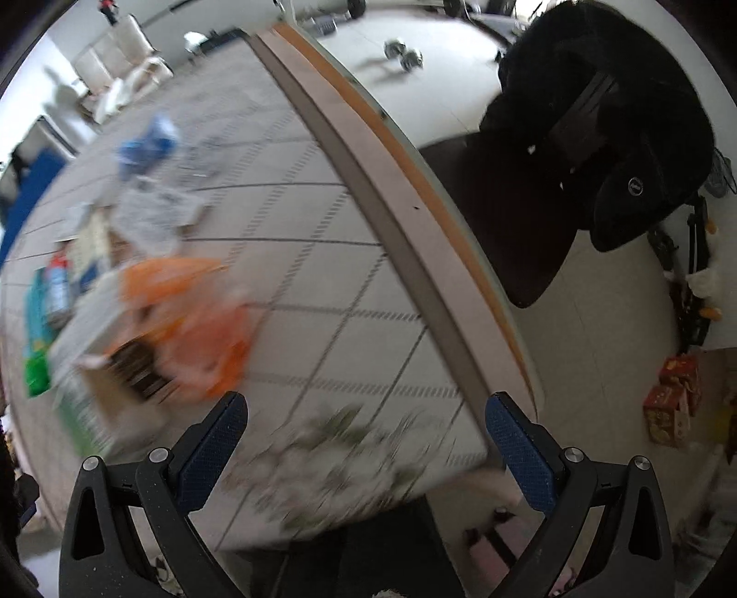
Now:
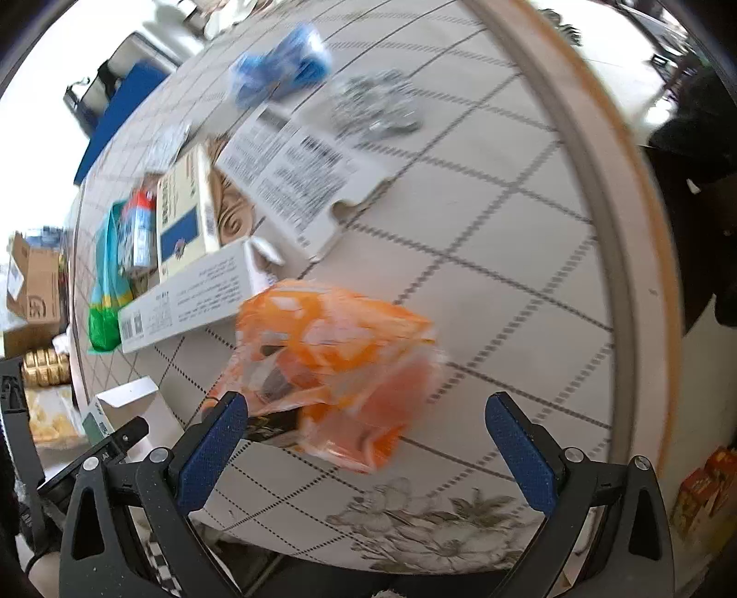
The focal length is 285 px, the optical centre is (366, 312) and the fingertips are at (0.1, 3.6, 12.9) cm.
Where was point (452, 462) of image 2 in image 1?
[289, 386]
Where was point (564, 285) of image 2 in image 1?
[330, 228]
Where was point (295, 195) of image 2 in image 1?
[156, 230]
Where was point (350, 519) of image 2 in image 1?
[237, 477]
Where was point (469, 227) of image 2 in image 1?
[257, 217]
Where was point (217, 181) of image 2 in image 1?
[110, 235]
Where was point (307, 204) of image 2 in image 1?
[164, 233]
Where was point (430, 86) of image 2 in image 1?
[235, 140]
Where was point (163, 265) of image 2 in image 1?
[76, 304]
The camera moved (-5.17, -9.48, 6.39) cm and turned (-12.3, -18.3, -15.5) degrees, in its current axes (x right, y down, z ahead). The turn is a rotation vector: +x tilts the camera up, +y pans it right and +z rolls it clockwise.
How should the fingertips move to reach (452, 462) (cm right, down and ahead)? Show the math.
In image 1: (289, 386)
Lens distortion: too large to triangulate
Depth: about 15.2 cm
Right of the camera: about 5.3 cm
Down from the camera: about 9.2 cm
From the fingertips = (right, down, depth) - fingertips = (5.3, 9.2, 15.2) - (0.1, 3.6, 12.9) = (5.2, 5.6, 2.3) cm
Between the fingers? no
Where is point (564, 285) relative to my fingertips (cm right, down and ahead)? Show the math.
In image 1: (330, 228)
Lens distortion: noticeable, but triangulation still works here
Corrected for the turn = (330, 228) rotated by (12.3, 18.3, 15.5) degrees = (458, 158)
Parallax in y = 158 - 285 = -127 px
Pixels from centre = 158 - 312 = -154 px
Depth = (focal length * move down - pixels from centre * move ahead) / parallax = (285 * (-9.48) - (-154) * 6.39) / (-127) = (-2701.8 - (-984.06)) / (-127) = -1717.74 / (-127) = 13.5 cm
Right of the camera: about 11.5 cm
Down from the camera: about -1.5 cm
From the fingertips = (right, down, depth) - fingertips = (11.5, -1.5, 13.5) - (0.1, 3.6, 12.9) = (11.4, -5.1, 0.6) cm
Between the fingers? no
